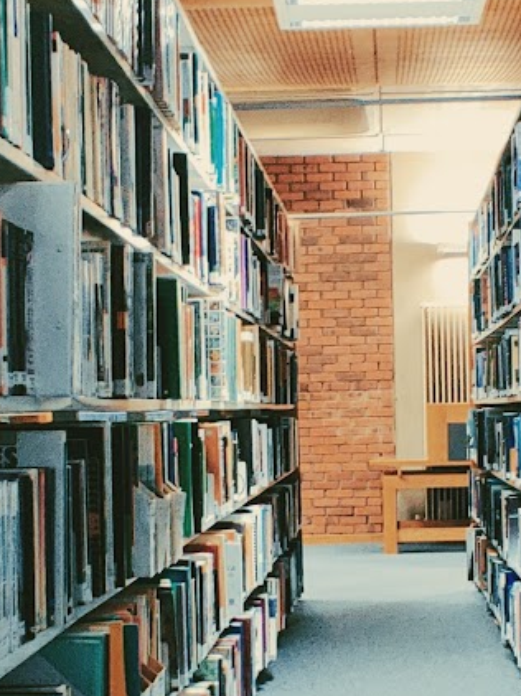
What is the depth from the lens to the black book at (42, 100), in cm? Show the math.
Opposite edges: (41, 13), (43, 167)
Actual size across the line of sight ≈ 27.0 cm
Apparent size = √((43 - 41)² + (167 - 13)²) = 154 px
Focal length ≈ 1210 px
Depth = focal length × actual size / apparent size = 1210 × 27.0 / 154 = 212.1 cm
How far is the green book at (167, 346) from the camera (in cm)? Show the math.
Opposite edges: (166, 276), (169, 398)
Actual size across the line of sight ≈ 32.4 cm
Apparent size = √((169 - 166)² + (398 - 276)²) = 122 px
Depth = focal length × actual size / apparent size = 1210 × 32.4 / 122 = 321.3 cm
